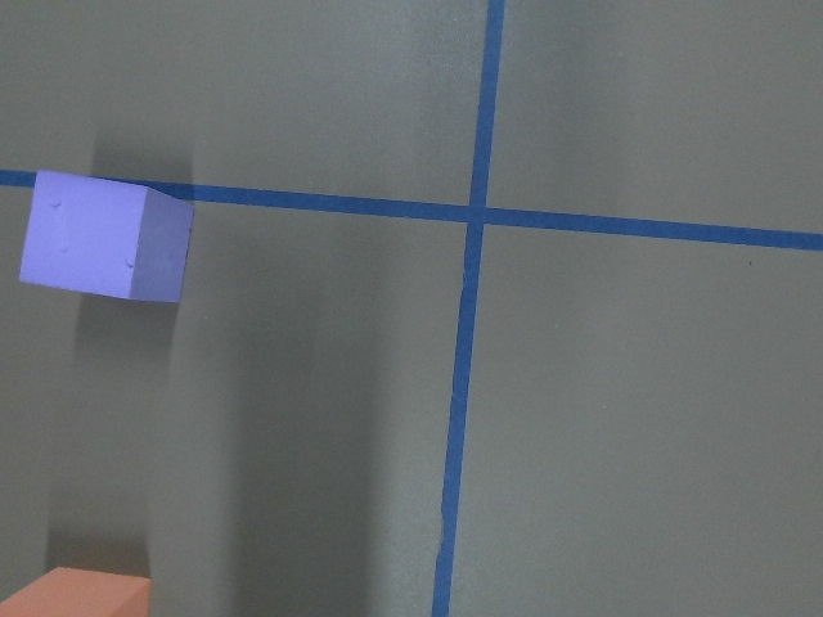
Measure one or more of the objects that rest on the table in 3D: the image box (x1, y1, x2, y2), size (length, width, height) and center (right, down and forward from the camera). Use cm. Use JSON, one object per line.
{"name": "purple cube", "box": [21, 171, 193, 302], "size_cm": [6.5, 5.9, 5.9], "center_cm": [-16.7, -3.8, 33.8]}

